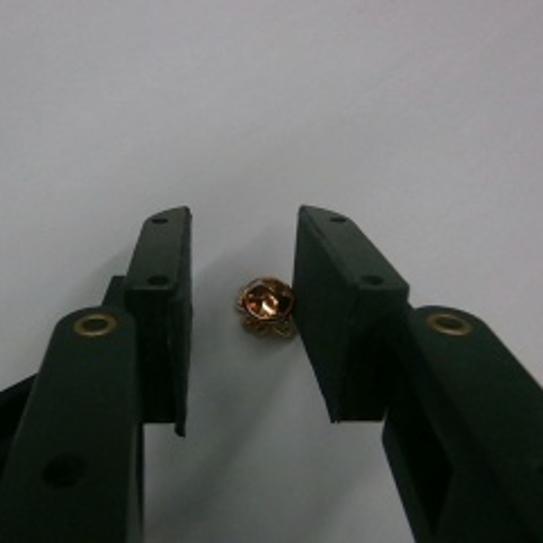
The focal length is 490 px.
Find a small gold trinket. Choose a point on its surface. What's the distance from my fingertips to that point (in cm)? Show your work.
Where the fingertips would meet: pixel (232, 250), depth ≈ 10.8 cm
Small gold trinket: pixel (265, 299), depth ≈ 10.8 cm
Ahead = object depth - fingertip depth = 10.8 - 10.8 = 0.0 cm
Right of the fingertips ≈ 0.7 cm
Down from the fingertips ≈ 1.1 cm
Straight-line distance = √(ahead² + right² + down²) = √(0.0² + 0.7² + 1.1²) = 1.3 cm
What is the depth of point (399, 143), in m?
0.132
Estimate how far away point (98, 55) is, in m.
0.144
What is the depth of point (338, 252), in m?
0.082
